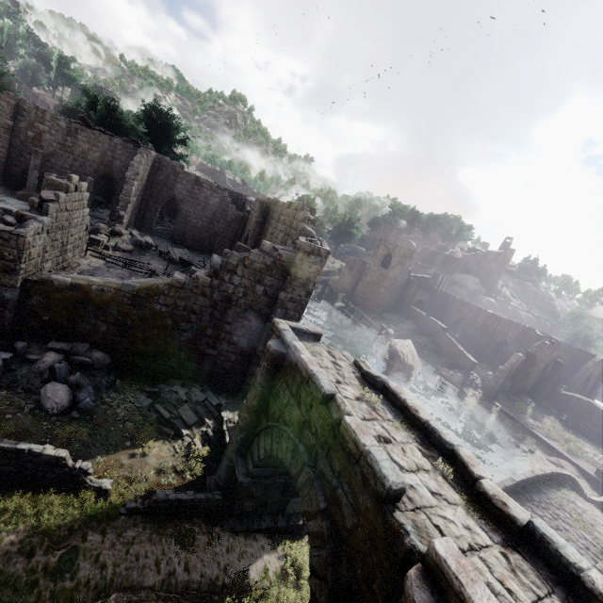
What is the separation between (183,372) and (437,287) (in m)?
55.3

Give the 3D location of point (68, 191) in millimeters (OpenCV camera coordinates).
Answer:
(-9233, -4346, 11938)

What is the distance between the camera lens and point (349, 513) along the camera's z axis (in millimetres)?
4668

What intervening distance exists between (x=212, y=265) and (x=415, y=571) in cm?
1036

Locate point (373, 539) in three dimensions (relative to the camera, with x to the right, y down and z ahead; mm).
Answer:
(996, 3289, 4168)

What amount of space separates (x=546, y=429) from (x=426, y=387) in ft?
36.8

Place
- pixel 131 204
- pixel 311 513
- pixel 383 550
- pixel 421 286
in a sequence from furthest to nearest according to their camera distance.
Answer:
pixel 421 286, pixel 131 204, pixel 311 513, pixel 383 550

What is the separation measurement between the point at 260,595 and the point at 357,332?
36194 mm

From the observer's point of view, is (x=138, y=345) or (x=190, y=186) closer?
(x=138, y=345)

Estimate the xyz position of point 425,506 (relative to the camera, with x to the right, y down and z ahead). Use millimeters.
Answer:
(1806, 2987, 4395)

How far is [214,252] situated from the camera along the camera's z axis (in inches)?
1198

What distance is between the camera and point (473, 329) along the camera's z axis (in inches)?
1858

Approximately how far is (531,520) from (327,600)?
3.30 metres

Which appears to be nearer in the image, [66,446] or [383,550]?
[383,550]

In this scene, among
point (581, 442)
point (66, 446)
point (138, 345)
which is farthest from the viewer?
point (581, 442)

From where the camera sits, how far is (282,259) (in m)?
12.1

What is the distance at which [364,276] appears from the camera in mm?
50875

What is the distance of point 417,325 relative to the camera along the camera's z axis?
45.4 metres

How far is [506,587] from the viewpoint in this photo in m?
3.63

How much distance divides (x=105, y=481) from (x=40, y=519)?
4.52 ft

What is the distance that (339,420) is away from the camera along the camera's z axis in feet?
17.7

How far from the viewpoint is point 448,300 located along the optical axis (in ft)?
171

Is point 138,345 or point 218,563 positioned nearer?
point 218,563
